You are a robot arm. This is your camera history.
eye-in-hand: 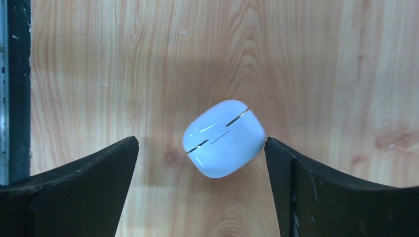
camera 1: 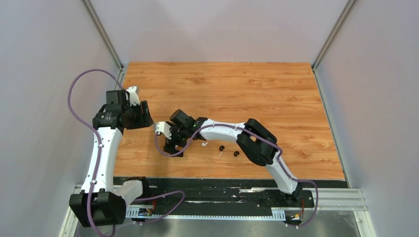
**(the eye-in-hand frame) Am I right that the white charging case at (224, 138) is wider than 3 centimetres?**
Yes

